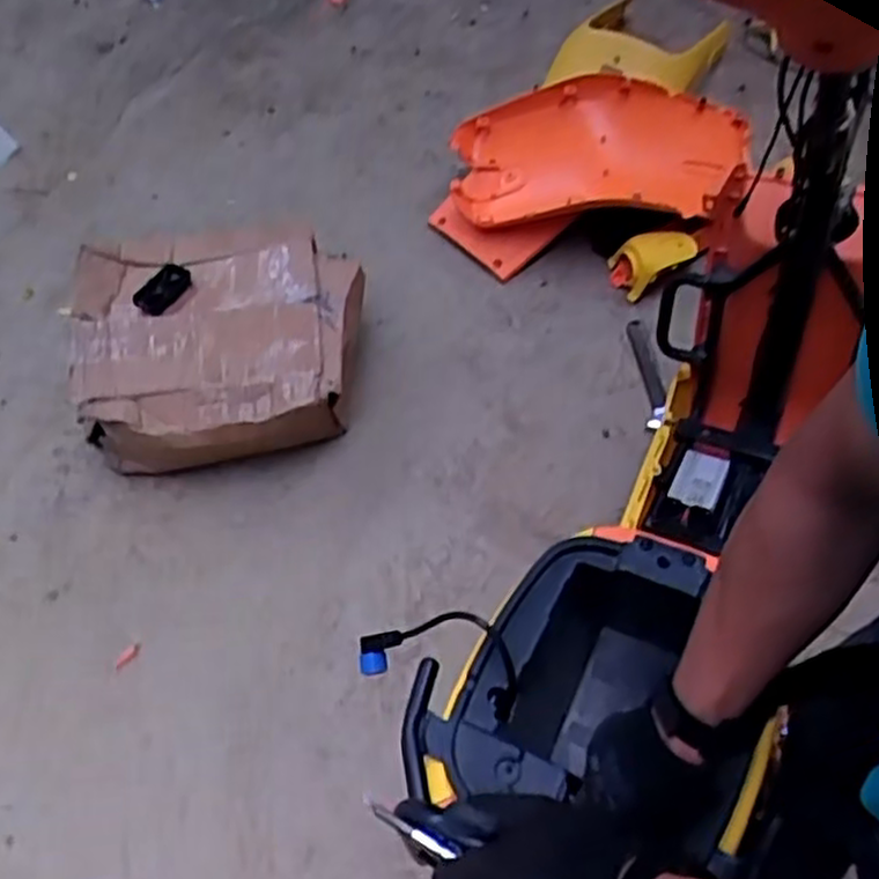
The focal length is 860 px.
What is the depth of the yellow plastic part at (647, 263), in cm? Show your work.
Edge pixels: (613, 286), (686, 232)
Physical size ≈ 18.8 cm
Size in the image = √((686 − 613)² + (286 − 232)²) = 91 px
Distance from the camera = focal length × physical size ÷ size in the image = 860 × 18.8 ÷ 91 = 177.7 cm
